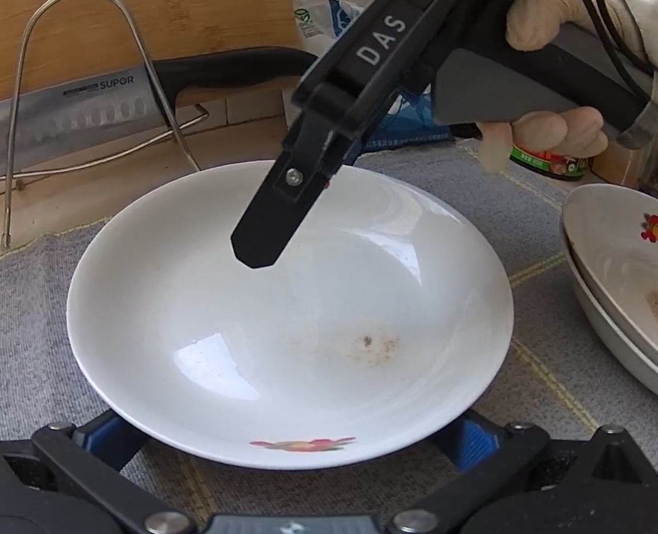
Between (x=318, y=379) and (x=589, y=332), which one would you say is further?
(x=589, y=332)

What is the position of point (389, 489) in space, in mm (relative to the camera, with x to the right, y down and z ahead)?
(21, 73, 126)

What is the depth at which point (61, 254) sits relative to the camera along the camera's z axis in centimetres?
21.0

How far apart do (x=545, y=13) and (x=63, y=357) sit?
9.67 inches

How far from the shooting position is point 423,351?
161 mm

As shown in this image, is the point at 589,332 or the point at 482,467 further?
the point at 589,332

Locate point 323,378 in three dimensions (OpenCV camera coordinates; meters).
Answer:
(-0.002, 0.041, 0.153)

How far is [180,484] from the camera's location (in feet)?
0.40

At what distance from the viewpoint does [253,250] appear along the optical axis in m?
0.14

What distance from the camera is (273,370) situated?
153 millimetres

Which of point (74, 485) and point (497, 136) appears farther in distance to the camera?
point (497, 136)

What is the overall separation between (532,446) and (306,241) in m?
0.15

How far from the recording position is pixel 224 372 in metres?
0.15

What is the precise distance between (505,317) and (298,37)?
0.892ft

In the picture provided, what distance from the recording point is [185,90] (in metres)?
0.26

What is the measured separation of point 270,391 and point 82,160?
0.770 ft

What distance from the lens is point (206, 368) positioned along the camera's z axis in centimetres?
14.9

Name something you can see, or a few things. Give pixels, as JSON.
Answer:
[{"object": "stacked plates", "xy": [638, 315]}]
